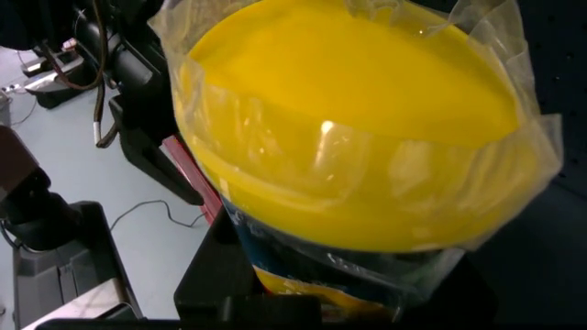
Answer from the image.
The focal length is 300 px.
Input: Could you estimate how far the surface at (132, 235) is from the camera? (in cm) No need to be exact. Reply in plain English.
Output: The camera is separated from the surface at (132, 235) by 147 centimeters.
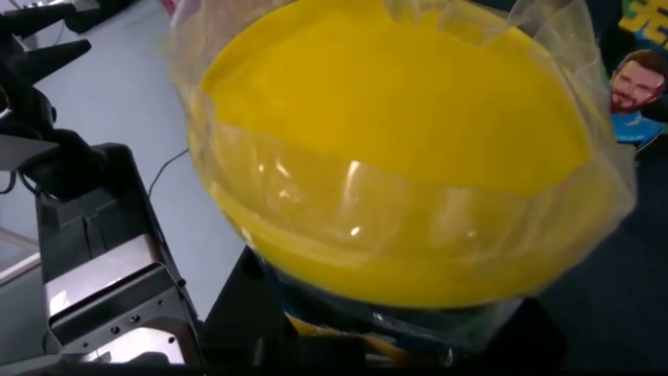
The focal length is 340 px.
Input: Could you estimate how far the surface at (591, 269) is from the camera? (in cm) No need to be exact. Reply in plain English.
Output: The camera is separated from the surface at (591, 269) by 21 centimeters.
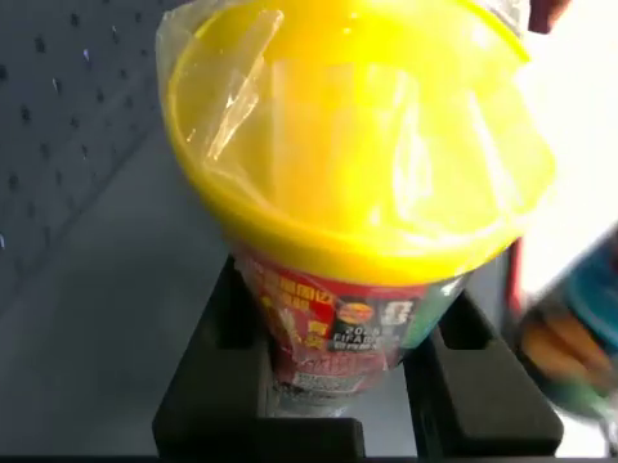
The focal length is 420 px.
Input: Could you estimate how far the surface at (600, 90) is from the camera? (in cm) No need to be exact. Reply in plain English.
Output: The camera is separated from the surface at (600, 90) by 45 centimeters.
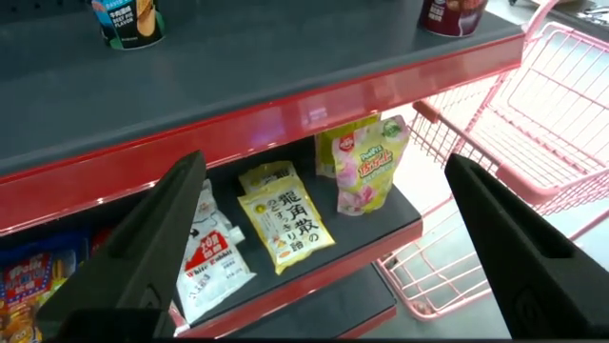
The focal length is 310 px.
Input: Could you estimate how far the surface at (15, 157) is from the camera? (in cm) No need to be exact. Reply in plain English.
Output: The camera is separated from the surface at (15, 157) by 22 centimeters.
